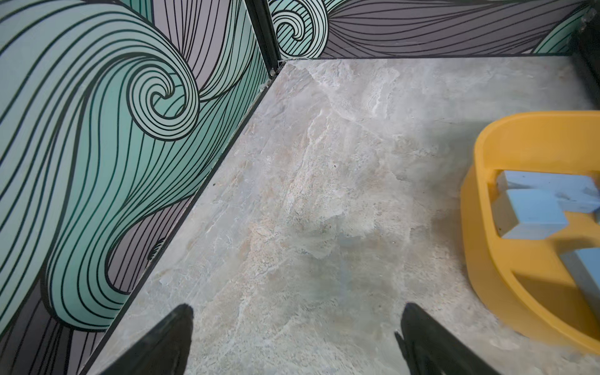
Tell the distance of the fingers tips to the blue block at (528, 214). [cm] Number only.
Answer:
20.2
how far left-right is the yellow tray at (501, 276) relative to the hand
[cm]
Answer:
12.1 to the right
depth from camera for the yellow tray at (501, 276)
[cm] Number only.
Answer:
12.4
